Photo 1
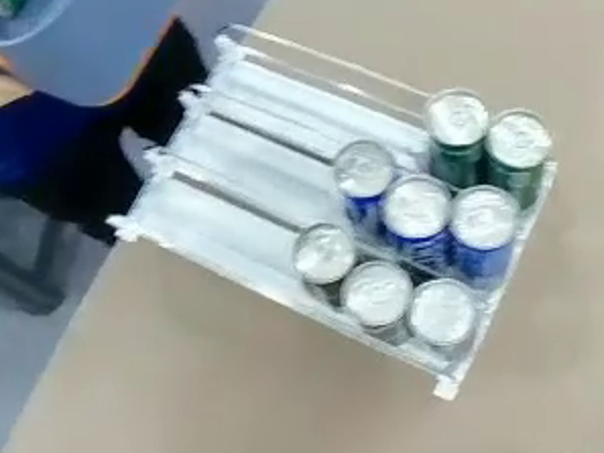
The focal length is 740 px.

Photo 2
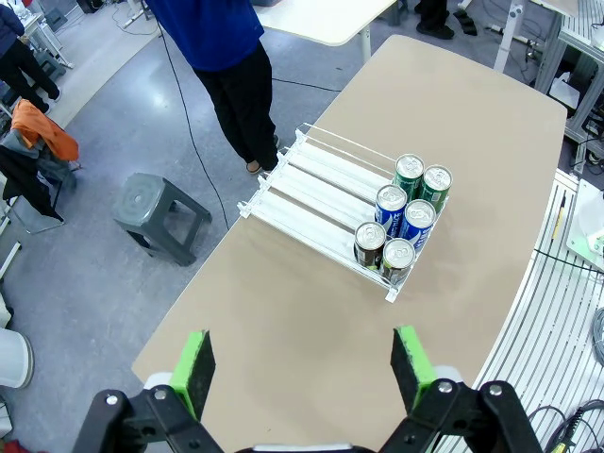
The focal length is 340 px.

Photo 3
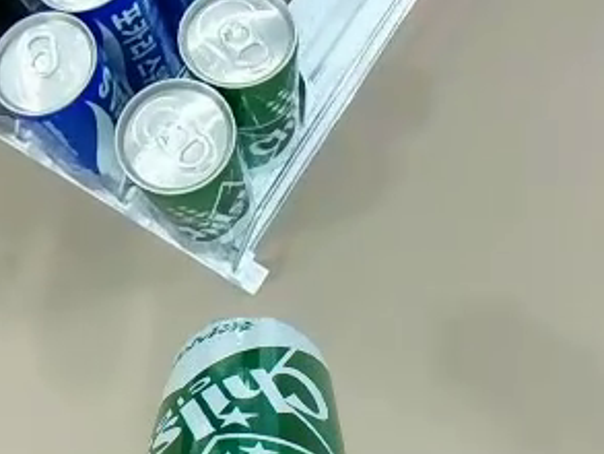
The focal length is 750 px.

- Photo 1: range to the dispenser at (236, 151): 761 millimeters.
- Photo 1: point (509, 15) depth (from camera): 754 millimeters.
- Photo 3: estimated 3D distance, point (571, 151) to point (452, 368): 159 millimeters.
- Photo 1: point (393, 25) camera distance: 776 millimeters.
